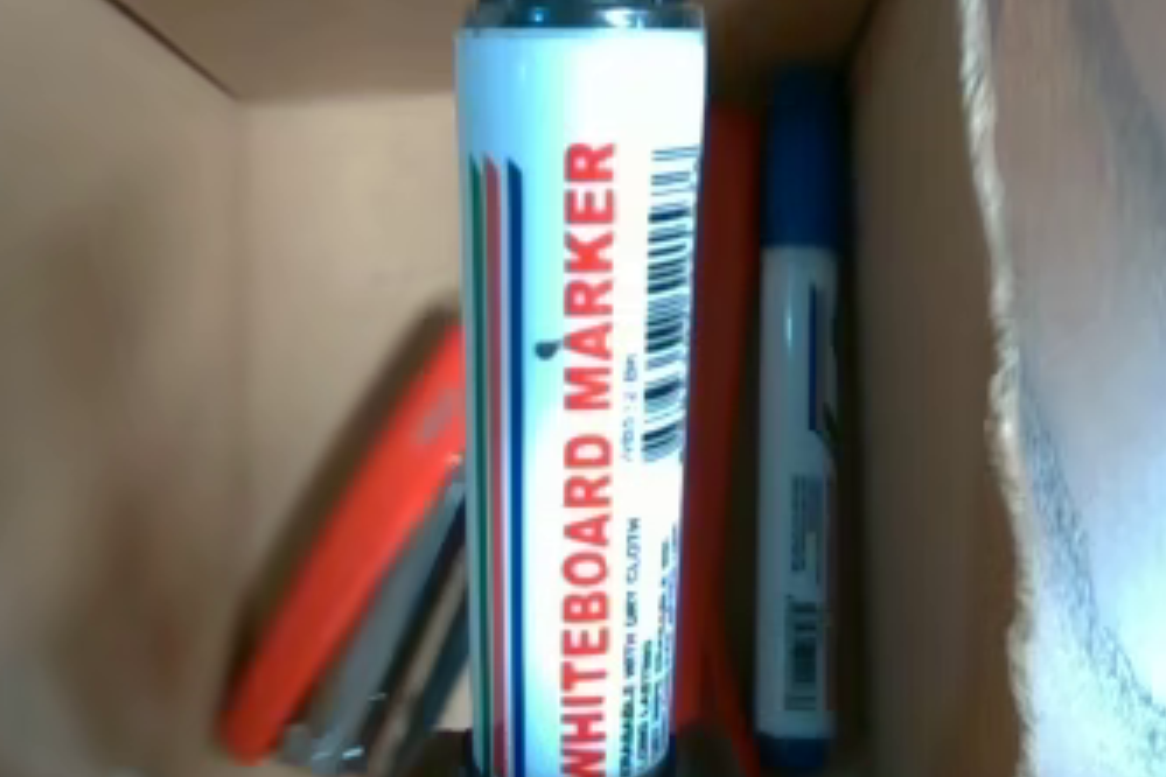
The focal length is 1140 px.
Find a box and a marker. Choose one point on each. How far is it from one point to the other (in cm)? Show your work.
Box: pixel (96, 36), depth ≈ 18.6 cm
Marker: pixel (803, 176), depth ≈ 22.2 cm
Difference across the image ≈ 12.5 cm
Depth difference = 22.2 - 18.6 = 3.6 cm
Distance = √(difference across the image² + depth difference²) = √(12.5² + 3.6²) = 13.0 cm
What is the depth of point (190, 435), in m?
0.221
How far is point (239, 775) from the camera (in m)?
0.237
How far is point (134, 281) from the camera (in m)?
0.202
